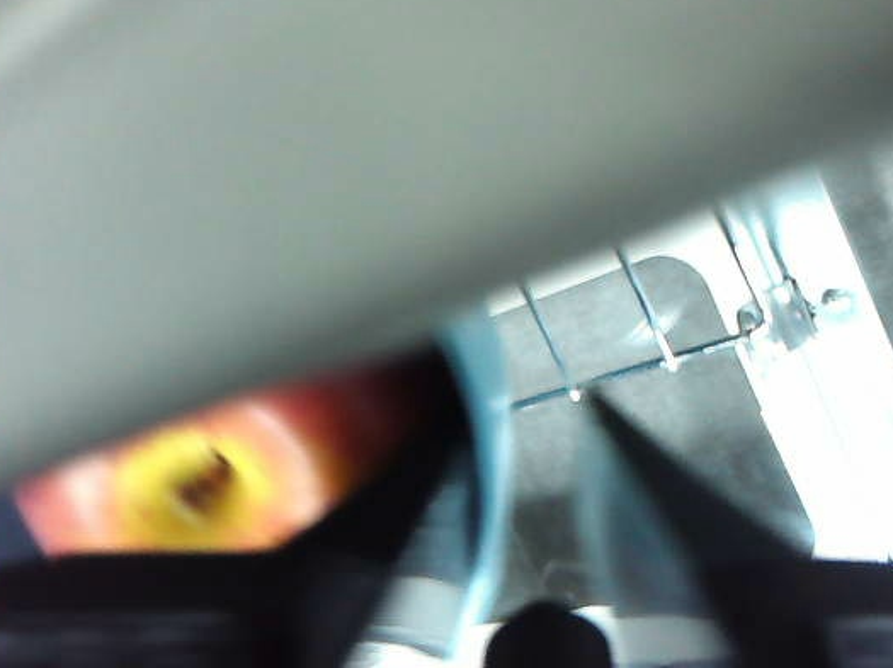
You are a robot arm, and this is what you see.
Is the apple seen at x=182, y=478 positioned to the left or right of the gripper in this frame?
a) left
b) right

a) left

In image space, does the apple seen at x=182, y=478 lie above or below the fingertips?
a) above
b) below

b) below

